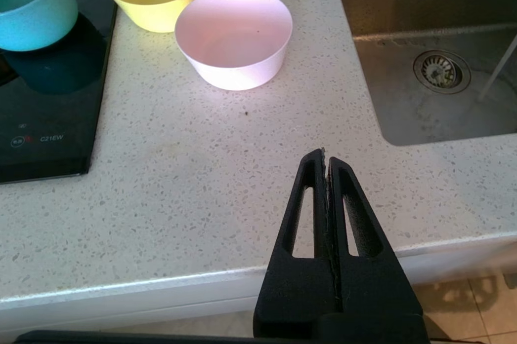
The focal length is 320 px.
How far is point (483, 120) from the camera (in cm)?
57.3
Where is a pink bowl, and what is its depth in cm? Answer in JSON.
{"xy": [234, 41], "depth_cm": 37.7}
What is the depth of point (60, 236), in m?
0.276
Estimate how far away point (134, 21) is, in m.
0.391
